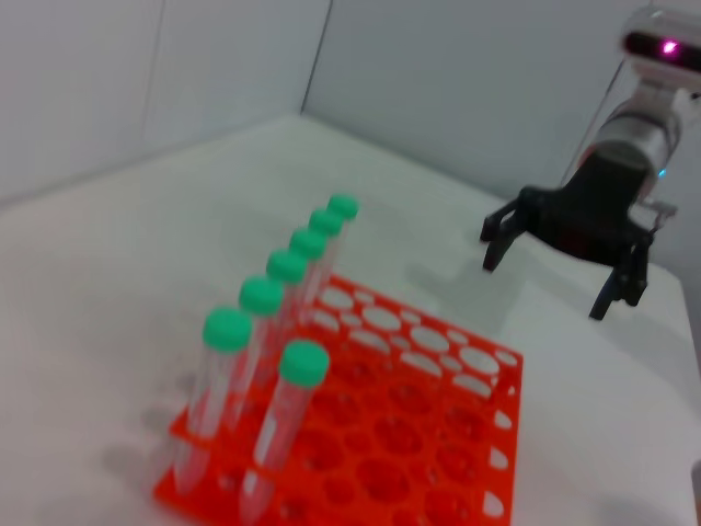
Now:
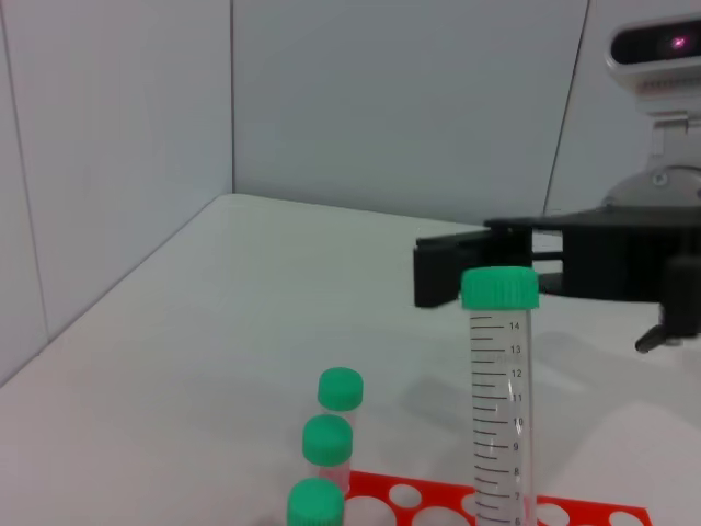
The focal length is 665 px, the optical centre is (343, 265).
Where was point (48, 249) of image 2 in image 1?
[160, 87]
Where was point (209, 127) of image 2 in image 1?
[299, 48]
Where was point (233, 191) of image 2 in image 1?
[301, 110]
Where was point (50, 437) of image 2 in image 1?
[130, 210]
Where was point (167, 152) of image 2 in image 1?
[261, 53]
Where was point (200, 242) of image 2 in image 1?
[265, 135]
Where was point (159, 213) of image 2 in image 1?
[241, 99]
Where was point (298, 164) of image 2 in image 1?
[361, 103]
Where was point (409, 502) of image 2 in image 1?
[365, 299]
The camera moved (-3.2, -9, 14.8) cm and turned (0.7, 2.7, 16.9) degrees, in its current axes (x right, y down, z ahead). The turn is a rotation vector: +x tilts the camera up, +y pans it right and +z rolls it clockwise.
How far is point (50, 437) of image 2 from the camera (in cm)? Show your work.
Same point in image 1: (130, 210)
Lens distortion: small
Corrected for the turn = (130, 210) rotated by (-0.7, -2.7, -16.9) degrees = (90, 287)
Shift in y = 287 - 437 = -150 px
Pixels from centre = 287 - 265 = 22 px
Depth = (focal length * move down - pixels from centre * move ahead) / shift = (665 * (-9) - 22 * 14.8) / (-150) = (-5985 - 325.6) / (-150) = -6310.6 / (-150) = 42.1 cm
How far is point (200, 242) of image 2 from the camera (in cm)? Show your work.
Same point in image 1: (265, 135)
Lens distortion: small
Corrected for the turn = (265, 135) rotated by (-0.7, -2.7, -16.9) degrees = (200, 175)
Shift in y = 175 - 242 = -67 px
Pixels from centre = 175 - 265 = -90 px
Depth = (focal length * move down - pixels from centre * move ahead) / shift = (665 * (-9) - (-90) * 14.8) / (-67) = (-5985 - (-1332)) / (-67) = -4653 / (-67) = 69.4 cm
